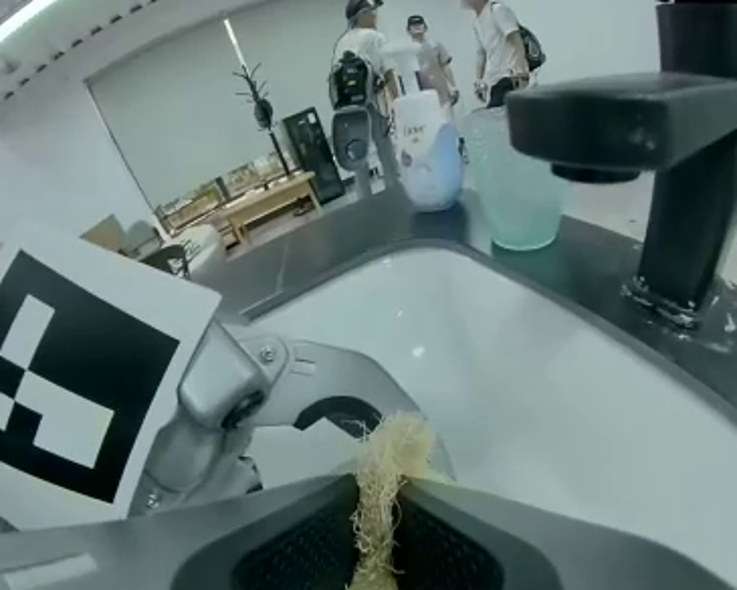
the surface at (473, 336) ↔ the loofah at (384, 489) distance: 7.7 inches
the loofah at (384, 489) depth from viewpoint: 3.4 inches
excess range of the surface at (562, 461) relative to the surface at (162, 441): 3.9 inches
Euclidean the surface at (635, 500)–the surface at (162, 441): 9.5 inches
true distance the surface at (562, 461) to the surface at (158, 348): 9.7 inches
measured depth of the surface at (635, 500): 4.8 inches
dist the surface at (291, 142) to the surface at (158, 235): 73.7 inches
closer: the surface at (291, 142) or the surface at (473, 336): The surface at (473, 336)
